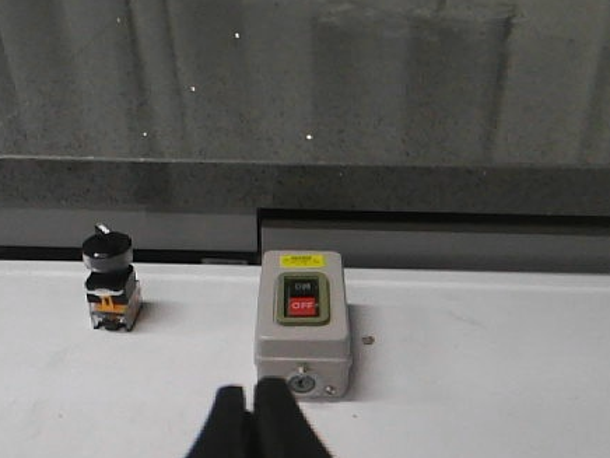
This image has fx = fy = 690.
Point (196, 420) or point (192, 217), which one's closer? Point (196, 420)
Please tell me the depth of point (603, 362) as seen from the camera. 18.7 inches
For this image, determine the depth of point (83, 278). 21.4 inches
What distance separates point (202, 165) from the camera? 20.3 inches
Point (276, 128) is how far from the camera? 22.6 inches
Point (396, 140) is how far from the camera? 21.8 inches
